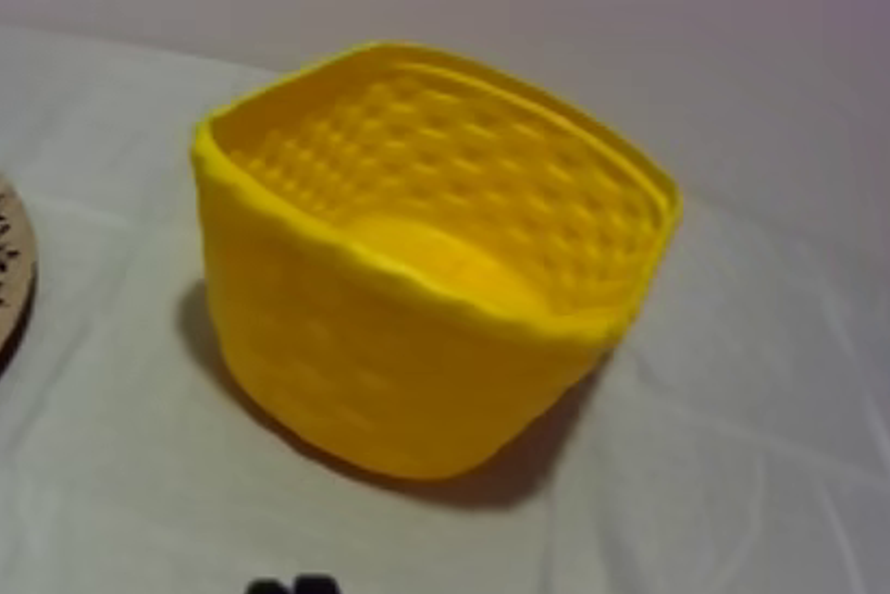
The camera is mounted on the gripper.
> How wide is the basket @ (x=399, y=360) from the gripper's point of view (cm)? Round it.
Somewhere near 16 cm.
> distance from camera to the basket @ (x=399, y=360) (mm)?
Looks like 287 mm.
